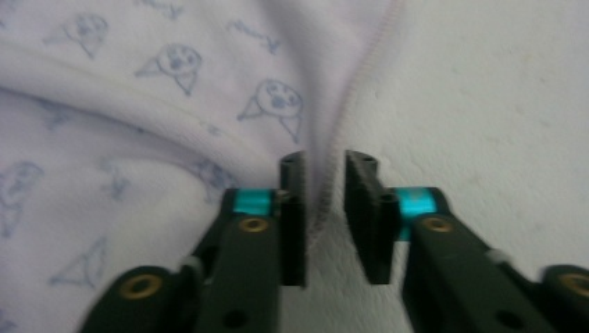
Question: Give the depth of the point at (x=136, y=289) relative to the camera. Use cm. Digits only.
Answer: 5.7

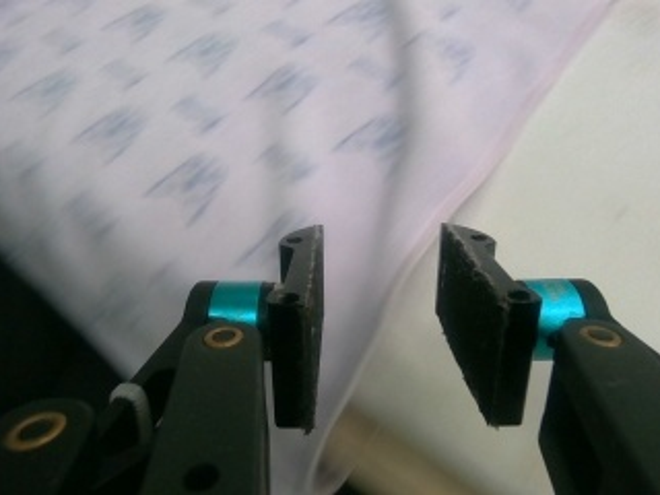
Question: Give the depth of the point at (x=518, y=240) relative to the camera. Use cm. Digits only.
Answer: 15.0

